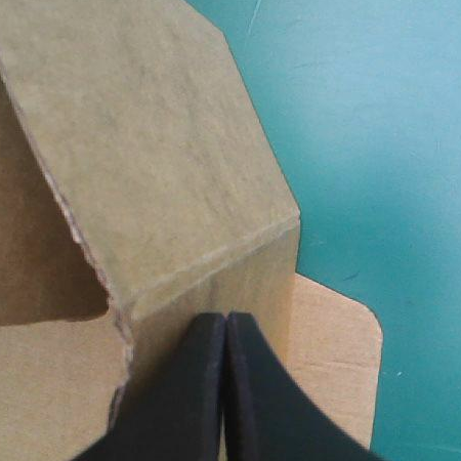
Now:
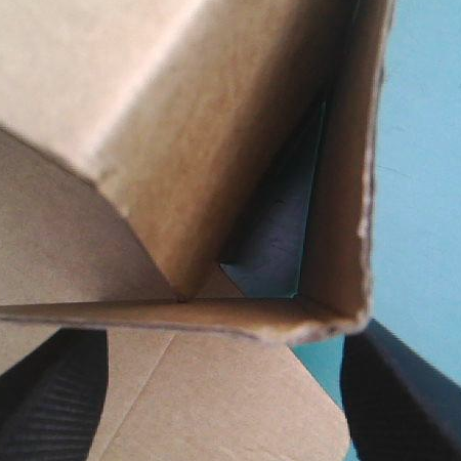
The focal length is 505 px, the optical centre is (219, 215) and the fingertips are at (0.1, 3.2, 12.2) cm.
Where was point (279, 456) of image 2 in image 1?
[325, 364]
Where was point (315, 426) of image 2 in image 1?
[342, 327]
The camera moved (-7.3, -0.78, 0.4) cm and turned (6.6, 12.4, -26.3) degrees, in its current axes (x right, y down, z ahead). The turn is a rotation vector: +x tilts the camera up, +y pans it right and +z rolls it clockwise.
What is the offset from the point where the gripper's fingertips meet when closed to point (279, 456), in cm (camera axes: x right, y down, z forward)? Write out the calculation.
Match in image 1: (325, 364)
Lens distortion: small
Without the rotation = (325, 364) rotated by (-6.6, -12.4, 26.3) degrees = (127, 435)
Parallax in x = 127 - 279 = -152 px
Pixels from centre = 127 - 219 = -92 px
Depth = (focal length * move right - pixels from centre * move ahead) / parallax = (505 * (-7.3) - (-92) * 0.4) / (-152) = (-3686.5 - (-36.8)) / (-152) = -3649.7 / (-152) = 24.0 cm
Right of the camera ~ 2.8 cm
Down from the camera ~ 11.3 cm
Offset = (right, down, depth) - fingertips = (2.8, 11.3, 24.0) - (0.1, 3.2, 12.2) = (2.7, 8.1, 11.8) cm
Between the fingers? no
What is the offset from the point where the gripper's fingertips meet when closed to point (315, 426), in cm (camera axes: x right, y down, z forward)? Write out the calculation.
Match in image 1: (342, 327)
Lens distortion: small
Without the rotation = (342, 327) rotated by (-6.6, -12.4, 26.3) degrees = (160, 405)
Parallax in x = 160 - 315 = -155 px
Pixels from centre = 160 - 219 = -59 px
Depth = (focal length * move right - pixels from centre * move ahead) / parallax = (505 * (-7.3) - (-59) * 0.4) / (-155) = (-3686.5 - (-23.6)) / (-155) = -3662.9 / (-155) = 23.6 cm
Right of the camera = (x - centre x) * depth / focal length = (315 - 219) * 23.6 / 505 = 4.5 cm
Down from the camera = (y - centre y) * depth / focal length = (426 - 215) * 23.6 / 505 = 9.9 cm
Offset = (right, down, depth) - fingertips = (4.5, 9.9, 23.6) - (0.1, 3.2, 12.2) = (4.4, 6.7, 11.4) cm
Between the fingers? no
